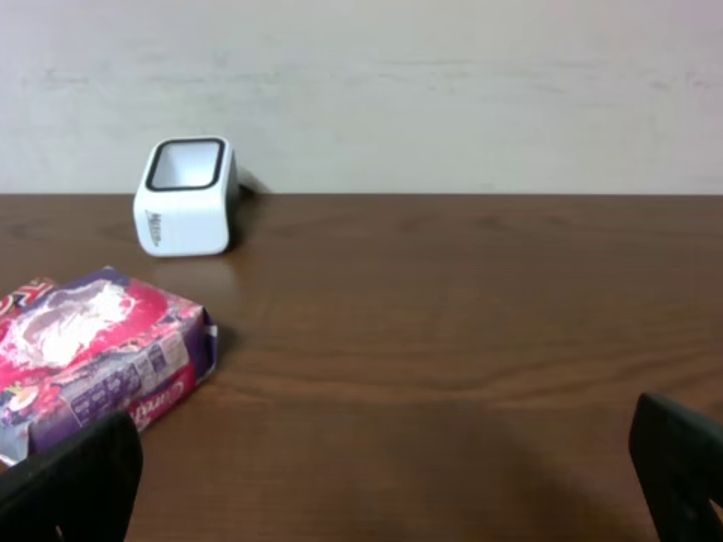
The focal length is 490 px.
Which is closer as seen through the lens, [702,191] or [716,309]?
[716,309]

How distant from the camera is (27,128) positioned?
23.91 inches

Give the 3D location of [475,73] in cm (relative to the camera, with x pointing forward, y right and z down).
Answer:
(52.8, 12.5, -21.6)

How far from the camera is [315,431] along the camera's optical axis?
0.30m

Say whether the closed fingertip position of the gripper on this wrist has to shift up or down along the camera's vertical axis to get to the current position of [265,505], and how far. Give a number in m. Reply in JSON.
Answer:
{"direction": "down", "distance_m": 0.091}

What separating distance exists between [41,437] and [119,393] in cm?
4.1

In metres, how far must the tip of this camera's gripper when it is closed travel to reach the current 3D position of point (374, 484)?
0.19

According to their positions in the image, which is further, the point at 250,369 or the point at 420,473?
the point at 250,369

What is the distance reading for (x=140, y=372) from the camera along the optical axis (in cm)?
28.7

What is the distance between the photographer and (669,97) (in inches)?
20.80

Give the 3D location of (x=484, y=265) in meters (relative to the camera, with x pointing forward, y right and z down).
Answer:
(0.459, 0.116, -0.005)

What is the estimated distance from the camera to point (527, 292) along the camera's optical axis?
42.1cm

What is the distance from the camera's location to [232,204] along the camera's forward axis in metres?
0.51

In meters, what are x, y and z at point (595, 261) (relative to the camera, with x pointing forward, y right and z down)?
(0.462, 0.225, -0.009)

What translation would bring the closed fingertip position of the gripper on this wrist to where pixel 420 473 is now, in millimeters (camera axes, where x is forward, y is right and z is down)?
(180, 31, 80)

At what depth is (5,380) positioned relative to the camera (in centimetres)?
26.9

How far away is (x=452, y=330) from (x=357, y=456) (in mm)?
135

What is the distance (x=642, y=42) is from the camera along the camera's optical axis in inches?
19.76

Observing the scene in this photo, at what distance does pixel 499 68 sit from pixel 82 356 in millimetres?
476

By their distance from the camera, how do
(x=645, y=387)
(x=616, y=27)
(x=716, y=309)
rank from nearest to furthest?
(x=645, y=387) < (x=716, y=309) < (x=616, y=27)

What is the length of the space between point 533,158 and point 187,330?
17.54 inches

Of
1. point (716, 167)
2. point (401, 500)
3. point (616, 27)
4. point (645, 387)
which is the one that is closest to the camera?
point (401, 500)

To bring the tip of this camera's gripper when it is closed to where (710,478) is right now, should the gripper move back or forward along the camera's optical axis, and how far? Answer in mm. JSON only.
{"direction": "back", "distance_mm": 23}

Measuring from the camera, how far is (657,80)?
521 mm

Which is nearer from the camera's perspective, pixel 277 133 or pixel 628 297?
pixel 628 297

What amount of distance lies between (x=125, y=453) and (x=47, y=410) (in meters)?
0.20

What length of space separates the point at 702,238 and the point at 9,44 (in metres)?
0.79
